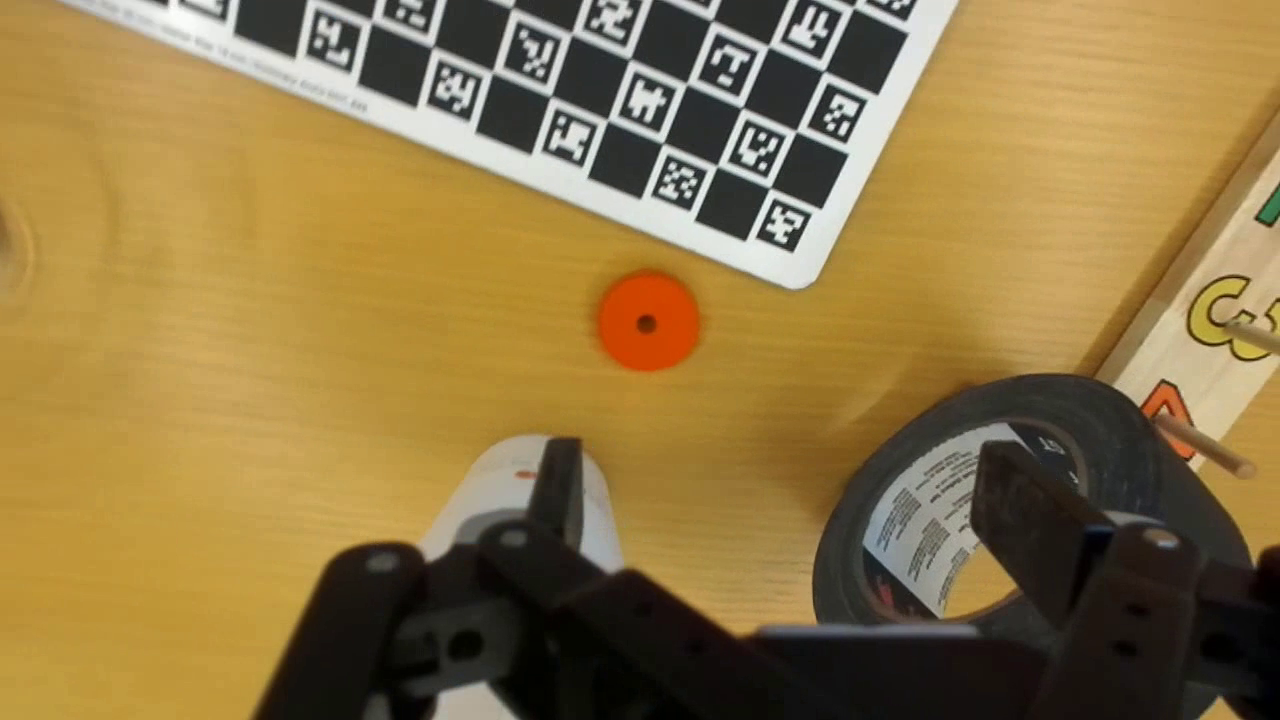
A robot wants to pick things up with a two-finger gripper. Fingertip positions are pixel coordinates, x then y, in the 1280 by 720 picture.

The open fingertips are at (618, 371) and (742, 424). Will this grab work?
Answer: No

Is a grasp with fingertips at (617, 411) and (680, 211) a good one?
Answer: No

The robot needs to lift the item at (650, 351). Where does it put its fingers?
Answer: [[569, 325], [725, 309]]

